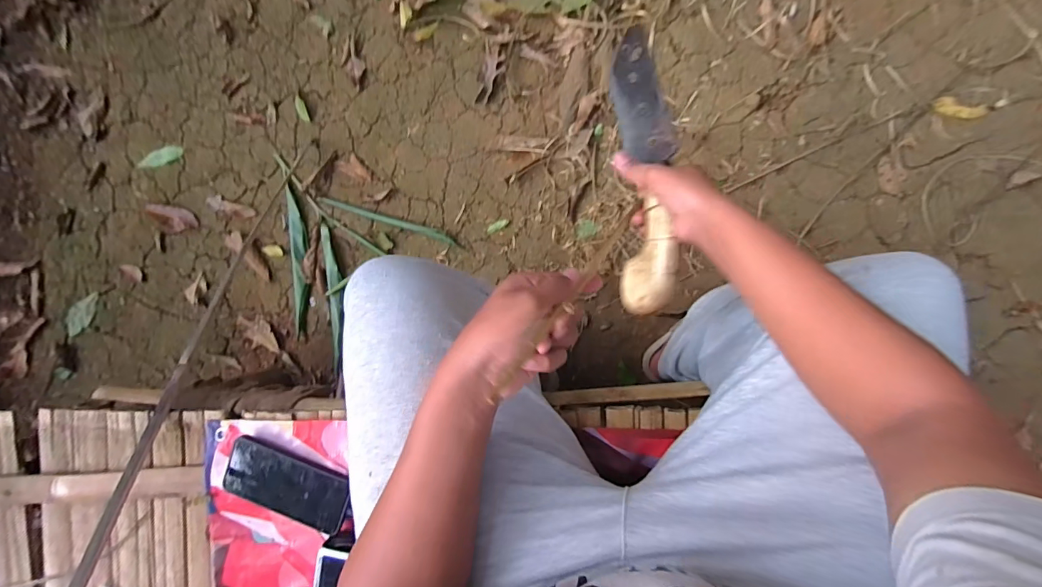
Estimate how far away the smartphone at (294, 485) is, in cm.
57.0
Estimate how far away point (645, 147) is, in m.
0.54
